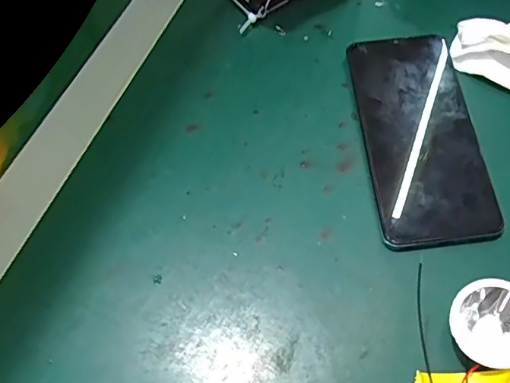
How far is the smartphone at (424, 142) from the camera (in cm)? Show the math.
Opposite edges: (407, 37), (449, 245)
Real size across the view ≈ 14.1 cm
Size in pixels = √((449 − 407)² + (245 − 37)²) = 212 px
Focal length ≈ 490 px
Distance from the camera = focal length × real size / size in pixels = 490 × 14.1 / 212 = 32.6 cm
